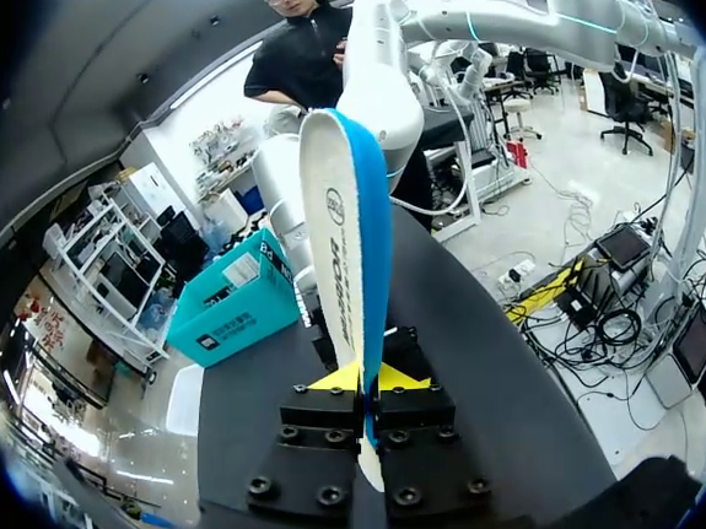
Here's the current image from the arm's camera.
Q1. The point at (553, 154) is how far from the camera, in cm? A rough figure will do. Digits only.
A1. 179

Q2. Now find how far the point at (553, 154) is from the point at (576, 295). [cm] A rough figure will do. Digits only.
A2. 182

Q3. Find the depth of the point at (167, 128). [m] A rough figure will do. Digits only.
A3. 3.25

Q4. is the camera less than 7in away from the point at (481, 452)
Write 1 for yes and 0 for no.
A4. 0

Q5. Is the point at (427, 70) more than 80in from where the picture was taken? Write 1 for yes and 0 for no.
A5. 0

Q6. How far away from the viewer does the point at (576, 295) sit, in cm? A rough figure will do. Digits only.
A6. 82

